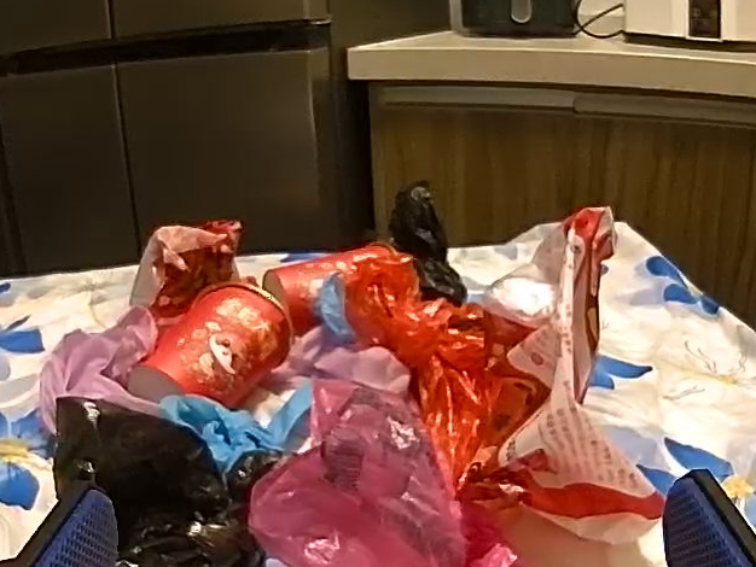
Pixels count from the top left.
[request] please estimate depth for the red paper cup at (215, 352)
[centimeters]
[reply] 38.4 centimeters.
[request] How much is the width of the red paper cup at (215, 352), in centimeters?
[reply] 5.6 centimeters.
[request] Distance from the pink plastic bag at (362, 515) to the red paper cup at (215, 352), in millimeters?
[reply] 160 millimeters.
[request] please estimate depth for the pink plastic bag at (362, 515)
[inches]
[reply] 10.1 inches.
